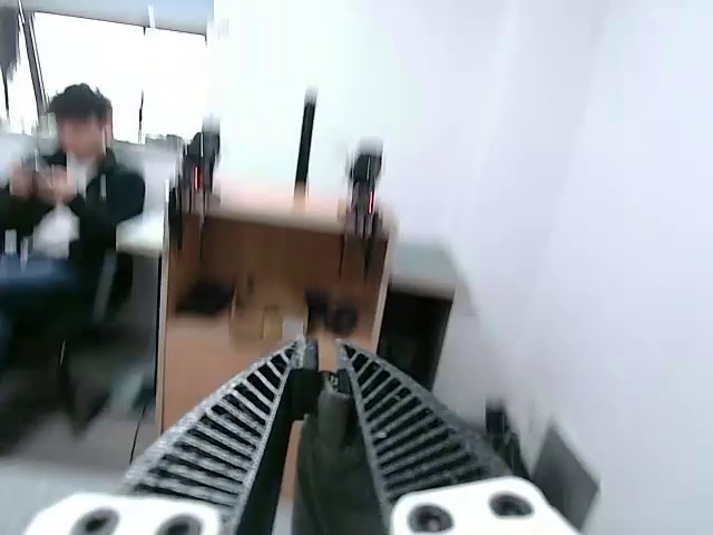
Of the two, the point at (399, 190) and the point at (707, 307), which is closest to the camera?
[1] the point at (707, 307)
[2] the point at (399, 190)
[1] the point at (707, 307)
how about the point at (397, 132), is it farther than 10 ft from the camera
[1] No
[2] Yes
[1] No
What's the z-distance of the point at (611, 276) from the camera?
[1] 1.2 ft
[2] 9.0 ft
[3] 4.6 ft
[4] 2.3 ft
[3] 4.6 ft
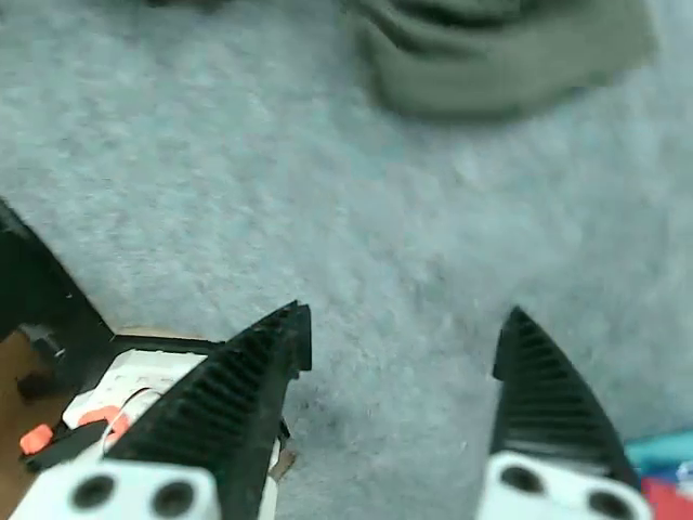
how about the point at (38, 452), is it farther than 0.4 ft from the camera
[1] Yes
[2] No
[1] Yes
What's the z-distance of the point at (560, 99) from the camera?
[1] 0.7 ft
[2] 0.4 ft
[1] 0.7 ft
